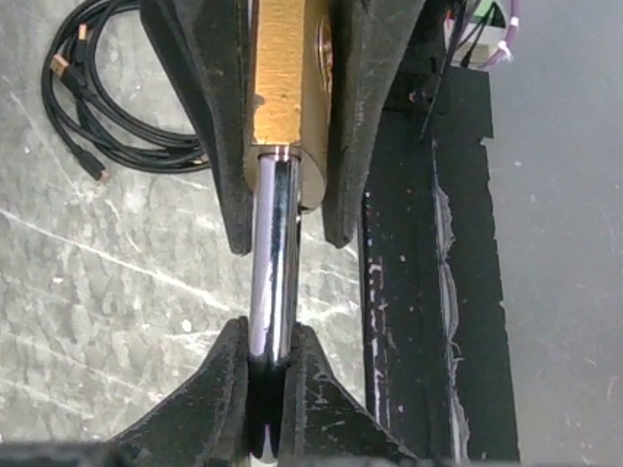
What is the distance between the camera and the steel shackle at 275,244 (metres)?

0.117

What is the distance between the camera and the surface at 78,264 (metres)?

0.443

What is the distance between the camera and the surface at 375,82 (metres)?

0.147

What is the distance between the camera and the surface at 285,315 (metres)?

0.119

What is the distance between the camera and the surface at 188,286 (metres)?

0.461

